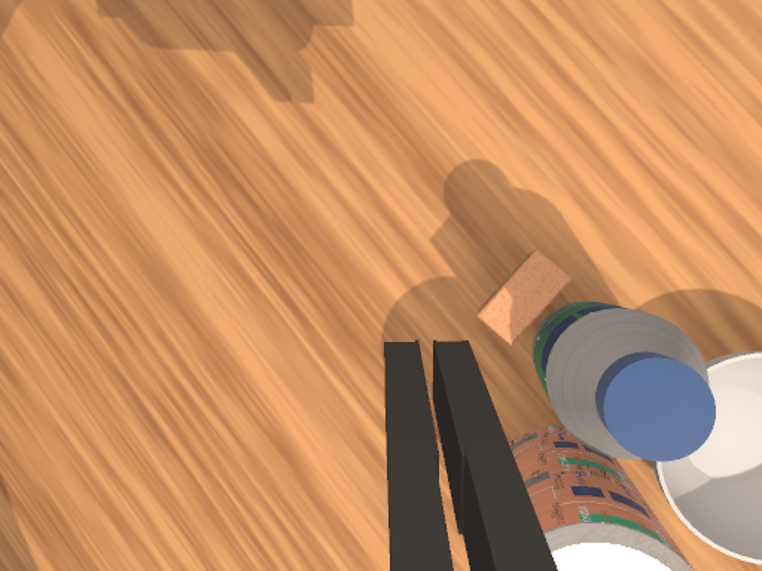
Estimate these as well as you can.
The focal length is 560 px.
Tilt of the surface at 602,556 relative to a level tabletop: 0°
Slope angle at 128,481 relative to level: 0°
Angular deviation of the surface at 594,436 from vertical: 29°
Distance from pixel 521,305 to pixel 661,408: 80 millimeters
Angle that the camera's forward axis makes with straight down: 11°
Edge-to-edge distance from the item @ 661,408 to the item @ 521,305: 9 millimeters
